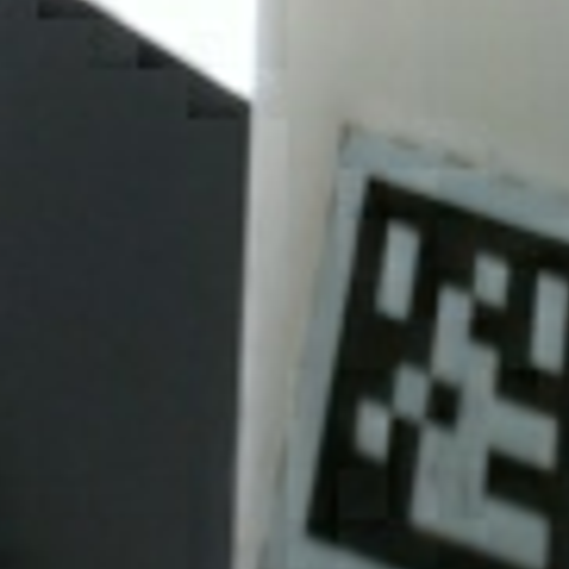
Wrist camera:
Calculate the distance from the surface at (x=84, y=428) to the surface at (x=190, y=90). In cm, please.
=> 7.3
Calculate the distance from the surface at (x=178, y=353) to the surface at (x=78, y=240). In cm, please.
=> 2.7
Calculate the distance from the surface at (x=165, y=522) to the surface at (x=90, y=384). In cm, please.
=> 3.2
